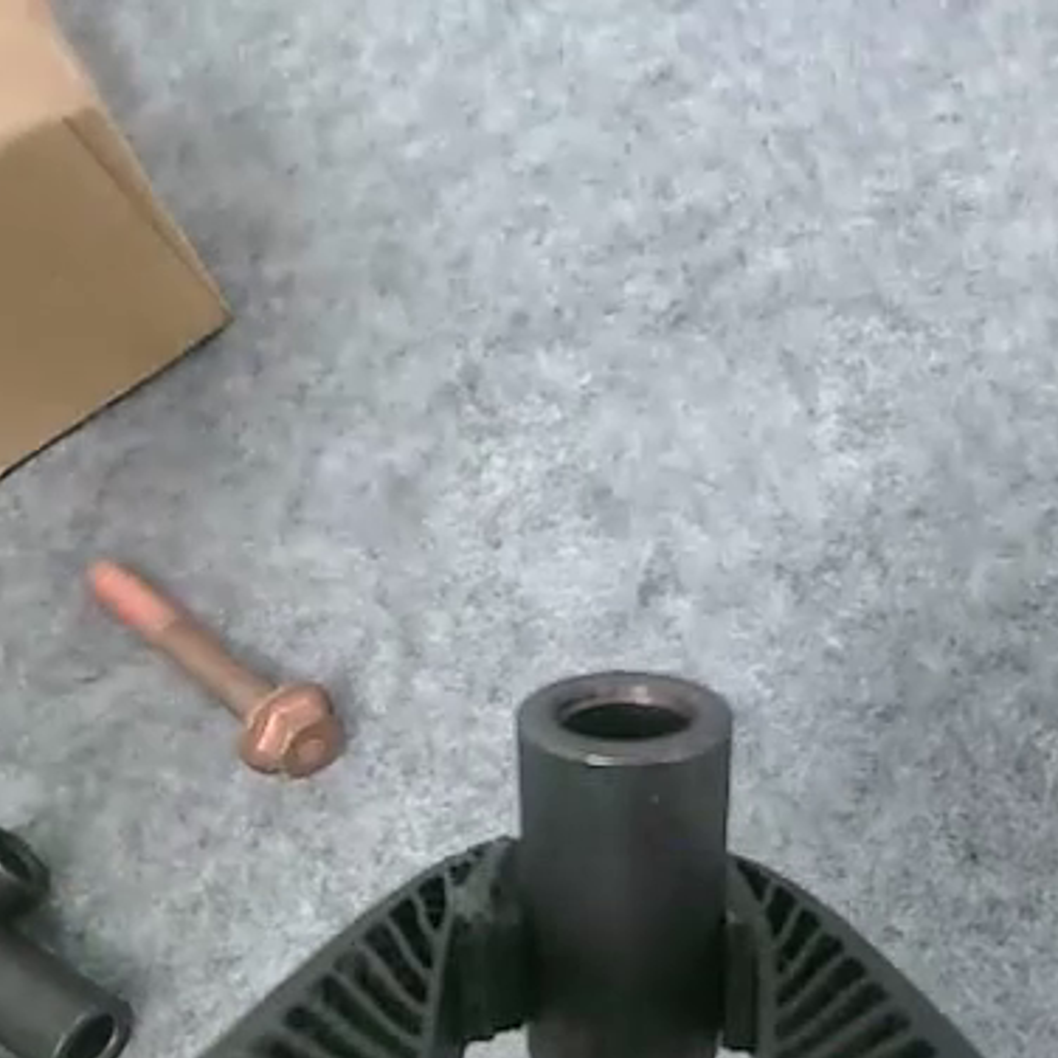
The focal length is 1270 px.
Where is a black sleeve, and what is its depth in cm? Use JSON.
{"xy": [623, 831], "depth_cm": 10.0}
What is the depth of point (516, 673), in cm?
25.9
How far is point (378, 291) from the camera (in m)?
0.306
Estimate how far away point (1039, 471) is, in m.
0.257
